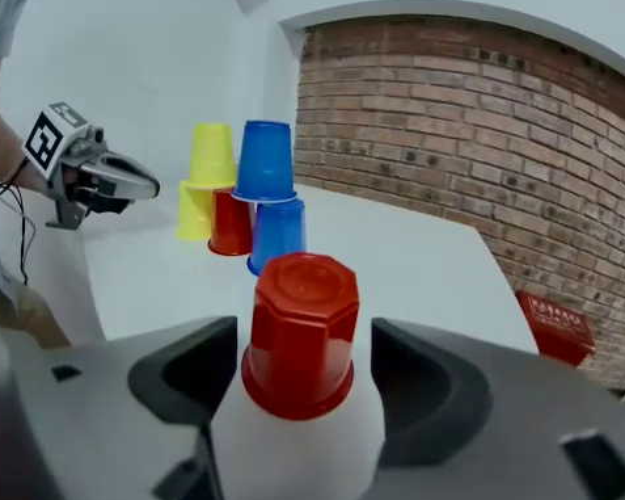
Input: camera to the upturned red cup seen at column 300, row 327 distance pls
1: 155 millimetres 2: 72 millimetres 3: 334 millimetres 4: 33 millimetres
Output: 2
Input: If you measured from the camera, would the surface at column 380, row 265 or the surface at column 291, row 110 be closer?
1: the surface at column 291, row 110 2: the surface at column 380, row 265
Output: 2
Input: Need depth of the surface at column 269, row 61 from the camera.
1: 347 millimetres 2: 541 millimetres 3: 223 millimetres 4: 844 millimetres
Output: 2
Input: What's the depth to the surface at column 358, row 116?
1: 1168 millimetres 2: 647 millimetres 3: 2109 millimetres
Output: 2
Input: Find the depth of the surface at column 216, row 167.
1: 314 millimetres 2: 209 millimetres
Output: 2
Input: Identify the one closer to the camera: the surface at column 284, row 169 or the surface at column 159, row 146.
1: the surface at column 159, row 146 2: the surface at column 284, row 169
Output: 2
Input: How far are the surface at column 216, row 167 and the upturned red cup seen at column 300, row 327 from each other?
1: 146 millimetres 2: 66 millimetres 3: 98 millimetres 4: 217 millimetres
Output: 4
